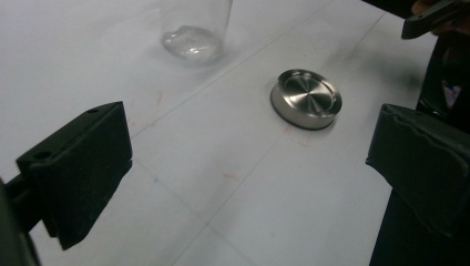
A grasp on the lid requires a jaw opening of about 6.9 centimetres.
